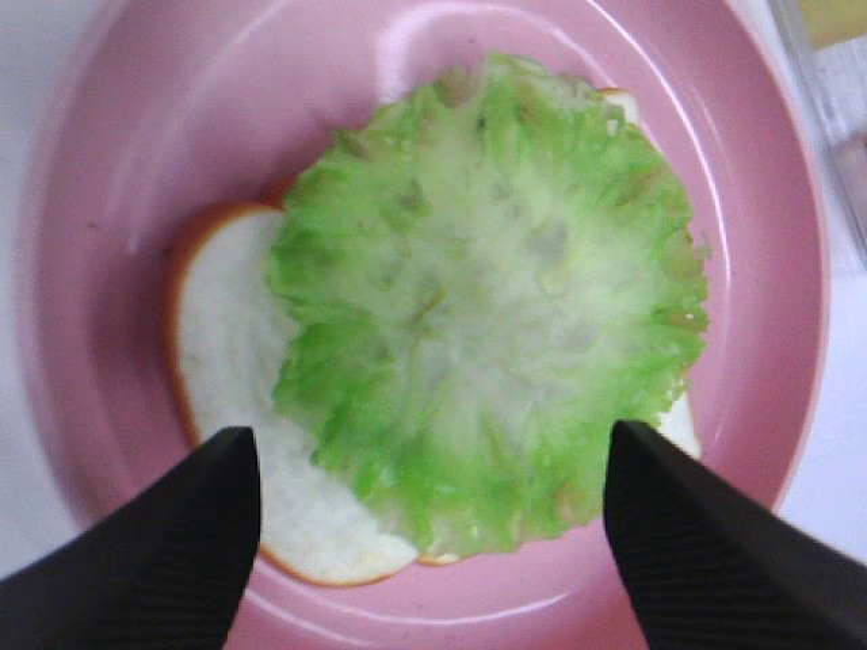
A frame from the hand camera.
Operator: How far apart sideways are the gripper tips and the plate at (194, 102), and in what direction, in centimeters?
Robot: About 5.1 centimeters to the left.
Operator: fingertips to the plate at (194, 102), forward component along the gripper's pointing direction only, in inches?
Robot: 2.0 inches from the fingertips.
